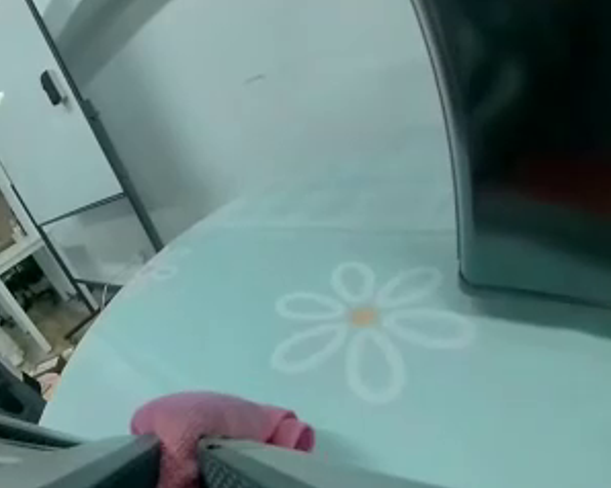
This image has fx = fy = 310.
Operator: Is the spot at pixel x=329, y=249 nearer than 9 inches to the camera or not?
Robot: No.
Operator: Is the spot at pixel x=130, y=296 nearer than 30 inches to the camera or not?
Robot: Yes.
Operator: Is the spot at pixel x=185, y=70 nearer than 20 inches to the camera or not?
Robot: No.
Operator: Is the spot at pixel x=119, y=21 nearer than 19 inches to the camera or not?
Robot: No.
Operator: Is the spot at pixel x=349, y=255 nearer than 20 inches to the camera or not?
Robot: Yes.
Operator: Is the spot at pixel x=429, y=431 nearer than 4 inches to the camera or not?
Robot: No.
